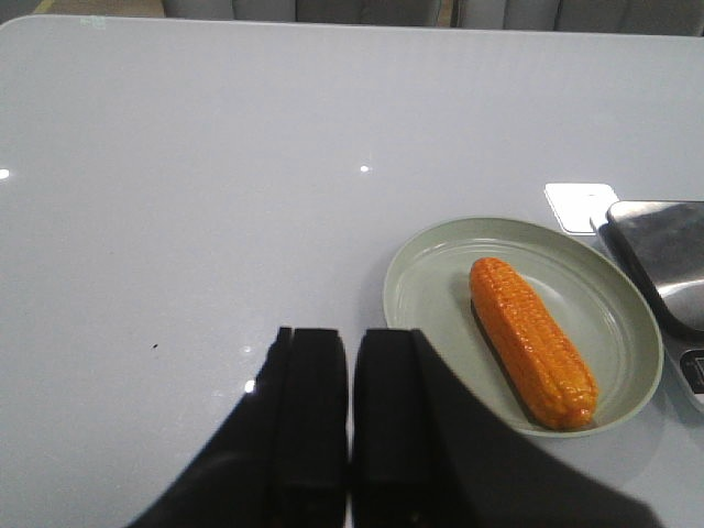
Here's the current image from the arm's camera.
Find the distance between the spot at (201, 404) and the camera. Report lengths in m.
about 0.358m

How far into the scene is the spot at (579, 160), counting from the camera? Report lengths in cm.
about 59.1cm

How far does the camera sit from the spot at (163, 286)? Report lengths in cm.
about 42.8cm

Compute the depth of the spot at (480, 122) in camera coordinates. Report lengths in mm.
about 637mm

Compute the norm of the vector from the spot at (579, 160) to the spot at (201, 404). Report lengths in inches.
about 18.2in

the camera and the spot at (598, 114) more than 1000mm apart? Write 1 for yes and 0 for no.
0

